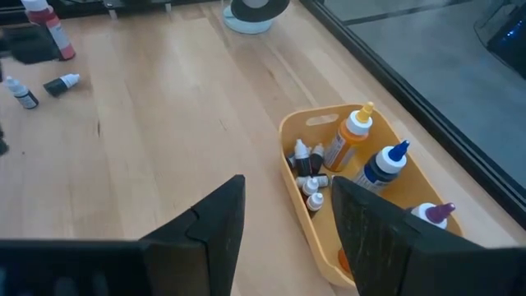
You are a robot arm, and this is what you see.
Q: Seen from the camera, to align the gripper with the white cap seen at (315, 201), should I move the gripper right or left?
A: Right.
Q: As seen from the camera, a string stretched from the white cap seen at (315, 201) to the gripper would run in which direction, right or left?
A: Left.
